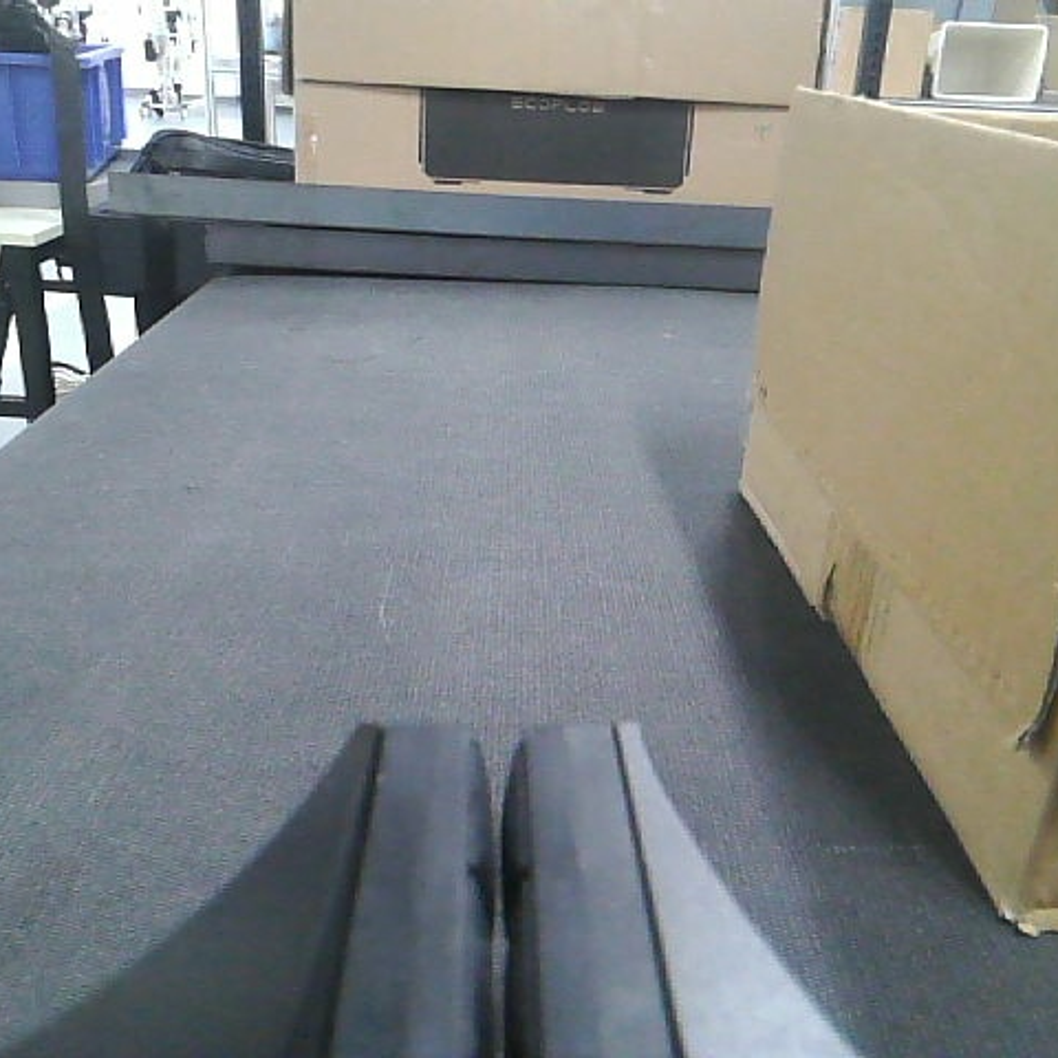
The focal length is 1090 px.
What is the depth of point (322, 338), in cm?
81.9
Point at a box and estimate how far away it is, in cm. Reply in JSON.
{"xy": [977, 479], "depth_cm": 30.8}
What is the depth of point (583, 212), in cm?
97.6
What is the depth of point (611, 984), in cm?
7.0
